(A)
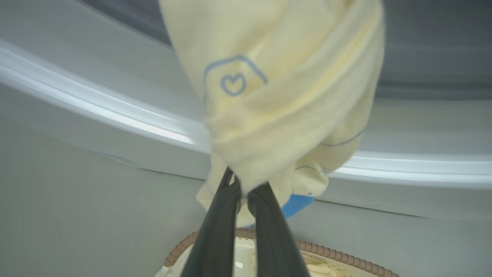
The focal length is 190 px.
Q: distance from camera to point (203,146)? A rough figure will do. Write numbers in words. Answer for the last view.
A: fourteen centimetres
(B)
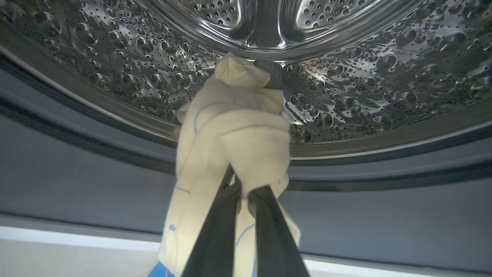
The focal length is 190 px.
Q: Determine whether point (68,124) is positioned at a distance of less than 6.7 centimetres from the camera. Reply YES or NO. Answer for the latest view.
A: NO
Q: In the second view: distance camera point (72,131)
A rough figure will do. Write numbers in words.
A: twelve centimetres
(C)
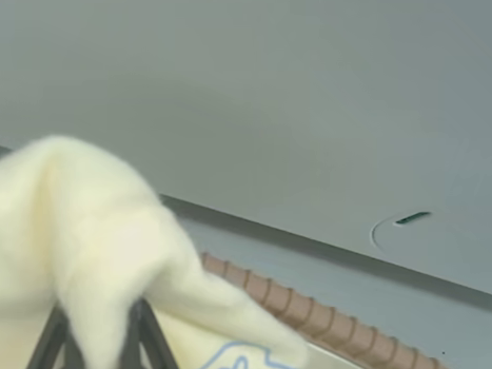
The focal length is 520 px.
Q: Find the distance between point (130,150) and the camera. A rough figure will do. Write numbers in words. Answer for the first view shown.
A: twenty-one centimetres
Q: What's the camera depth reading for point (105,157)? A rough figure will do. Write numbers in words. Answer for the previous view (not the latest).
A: fourteen centimetres
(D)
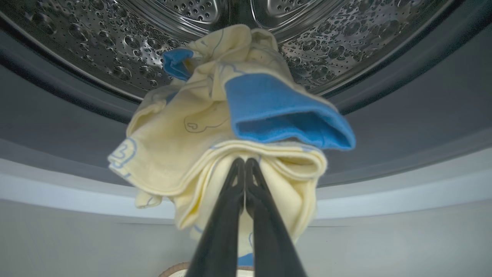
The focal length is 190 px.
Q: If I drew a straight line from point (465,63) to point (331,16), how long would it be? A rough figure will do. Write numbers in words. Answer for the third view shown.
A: four centimetres
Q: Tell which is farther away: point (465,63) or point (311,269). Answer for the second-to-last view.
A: point (311,269)
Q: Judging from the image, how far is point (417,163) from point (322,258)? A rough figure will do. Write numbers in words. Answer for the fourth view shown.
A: forty-one centimetres
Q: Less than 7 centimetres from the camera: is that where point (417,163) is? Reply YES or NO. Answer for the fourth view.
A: NO
